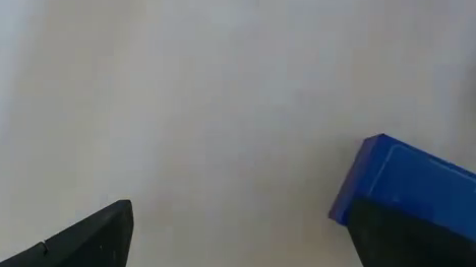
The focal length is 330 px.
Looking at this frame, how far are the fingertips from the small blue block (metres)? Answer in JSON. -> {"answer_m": 0.05}
